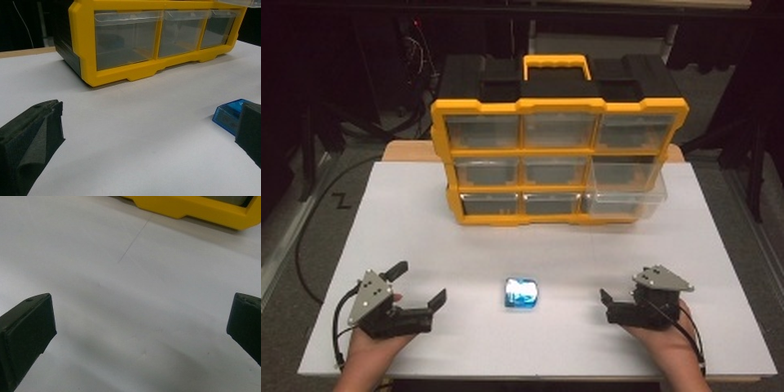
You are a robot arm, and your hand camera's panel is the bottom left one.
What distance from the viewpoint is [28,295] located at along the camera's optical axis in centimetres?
12.9

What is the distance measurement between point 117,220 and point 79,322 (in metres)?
0.125

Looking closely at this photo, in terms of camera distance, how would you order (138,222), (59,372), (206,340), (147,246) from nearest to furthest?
(59,372)
(206,340)
(147,246)
(138,222)

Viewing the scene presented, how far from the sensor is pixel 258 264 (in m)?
0.172

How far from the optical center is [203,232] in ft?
0.640

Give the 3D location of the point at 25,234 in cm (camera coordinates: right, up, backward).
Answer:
(-10.2, 5.7, -16.8)

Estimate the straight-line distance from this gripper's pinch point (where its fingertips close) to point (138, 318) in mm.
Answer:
19

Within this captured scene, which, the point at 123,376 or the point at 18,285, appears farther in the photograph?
the point at 18,285

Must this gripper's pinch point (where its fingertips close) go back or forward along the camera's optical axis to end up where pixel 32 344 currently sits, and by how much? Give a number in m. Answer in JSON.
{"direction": "back", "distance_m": 0.044}

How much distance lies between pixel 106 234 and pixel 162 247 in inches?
2.24

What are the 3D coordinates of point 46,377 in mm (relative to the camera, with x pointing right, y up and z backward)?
(-48, -48, -100)

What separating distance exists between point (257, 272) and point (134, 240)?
11.8 centimetres

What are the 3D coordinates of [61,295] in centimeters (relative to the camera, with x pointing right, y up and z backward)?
(-5.2, -0.1, -13.3)

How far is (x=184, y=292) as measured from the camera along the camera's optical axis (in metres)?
0.145

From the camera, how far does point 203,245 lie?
7.18 inches

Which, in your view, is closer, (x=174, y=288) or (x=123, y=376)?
(x=123, y=376)

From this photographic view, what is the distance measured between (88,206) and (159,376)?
19.5 centimetres

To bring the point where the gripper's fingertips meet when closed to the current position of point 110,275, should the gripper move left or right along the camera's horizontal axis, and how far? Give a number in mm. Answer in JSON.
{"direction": "left", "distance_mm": 23}

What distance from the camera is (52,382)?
98mm

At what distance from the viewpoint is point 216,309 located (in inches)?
5.43

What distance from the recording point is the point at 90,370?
0.343ft

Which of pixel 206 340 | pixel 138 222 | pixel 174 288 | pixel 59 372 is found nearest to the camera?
pixel 59 372

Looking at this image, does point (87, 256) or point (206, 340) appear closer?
point (206, 340)

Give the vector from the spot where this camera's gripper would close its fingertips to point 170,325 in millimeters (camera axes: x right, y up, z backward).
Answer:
(23, -16, -14)

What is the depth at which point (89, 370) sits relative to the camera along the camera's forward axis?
0.342 feet

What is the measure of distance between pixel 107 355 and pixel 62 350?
0.028m

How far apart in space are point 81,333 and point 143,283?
63mm
